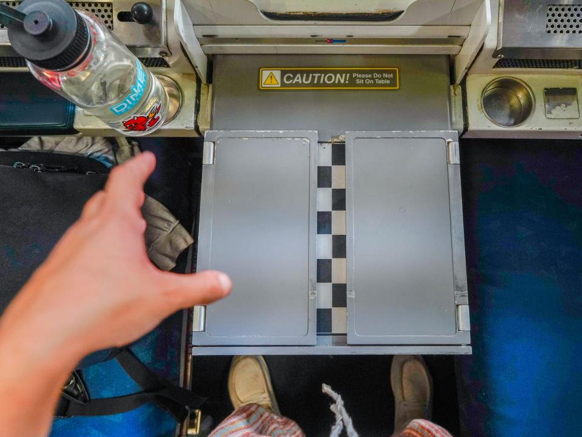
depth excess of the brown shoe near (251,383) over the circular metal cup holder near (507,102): 24 cm
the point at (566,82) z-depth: 81 cm
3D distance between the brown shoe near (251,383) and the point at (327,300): 42 cm
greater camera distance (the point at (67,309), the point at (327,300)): the point at (327,300)
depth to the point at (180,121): 82 cm
